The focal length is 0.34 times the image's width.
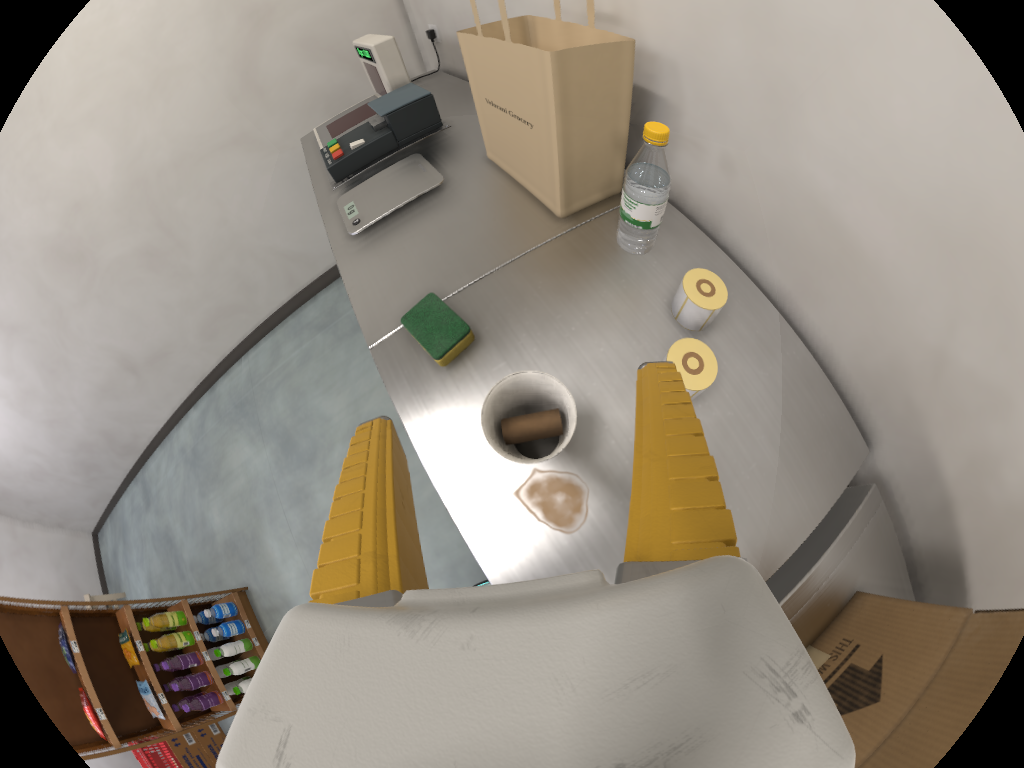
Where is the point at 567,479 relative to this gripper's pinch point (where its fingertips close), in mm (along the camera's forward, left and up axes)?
(233, -65, -100)

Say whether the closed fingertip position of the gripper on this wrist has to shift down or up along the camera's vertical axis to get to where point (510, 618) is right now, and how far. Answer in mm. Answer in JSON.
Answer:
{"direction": "down", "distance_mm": 18}

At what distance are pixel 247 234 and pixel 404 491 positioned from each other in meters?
1.753

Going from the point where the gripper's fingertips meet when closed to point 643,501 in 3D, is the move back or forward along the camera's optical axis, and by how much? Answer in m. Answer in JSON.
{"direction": "back", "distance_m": 0.094}

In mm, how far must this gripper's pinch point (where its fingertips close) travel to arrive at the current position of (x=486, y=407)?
164

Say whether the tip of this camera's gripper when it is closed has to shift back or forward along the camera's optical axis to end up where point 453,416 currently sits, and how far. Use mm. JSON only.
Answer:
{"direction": "forward", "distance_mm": 278}

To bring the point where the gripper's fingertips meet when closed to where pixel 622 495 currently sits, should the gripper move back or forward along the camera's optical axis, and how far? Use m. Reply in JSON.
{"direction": "forward", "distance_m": 0.217}

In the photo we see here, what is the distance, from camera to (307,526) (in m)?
1.289

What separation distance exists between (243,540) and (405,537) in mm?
2005

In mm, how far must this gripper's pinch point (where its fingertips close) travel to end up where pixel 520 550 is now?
281

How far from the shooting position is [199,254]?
105.1 cm

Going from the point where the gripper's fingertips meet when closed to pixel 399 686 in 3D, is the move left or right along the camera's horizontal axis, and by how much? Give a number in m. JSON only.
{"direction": "left", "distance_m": 0.017}

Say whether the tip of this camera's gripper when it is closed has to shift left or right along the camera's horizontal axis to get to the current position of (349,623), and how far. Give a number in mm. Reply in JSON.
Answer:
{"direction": "left", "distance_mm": 28}

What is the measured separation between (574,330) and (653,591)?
0.440 metres

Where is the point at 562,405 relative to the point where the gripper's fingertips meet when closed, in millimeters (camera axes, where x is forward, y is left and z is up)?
(185, -50, -7)

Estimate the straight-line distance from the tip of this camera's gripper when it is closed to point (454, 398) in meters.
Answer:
0.297

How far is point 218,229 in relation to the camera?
1.039 metres

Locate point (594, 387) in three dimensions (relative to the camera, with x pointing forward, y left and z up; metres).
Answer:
(0.433, -0.106, -0.004)

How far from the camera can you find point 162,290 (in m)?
1.011

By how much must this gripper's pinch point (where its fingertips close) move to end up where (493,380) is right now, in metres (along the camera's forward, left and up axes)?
(0.287, 0.027, 0.020)
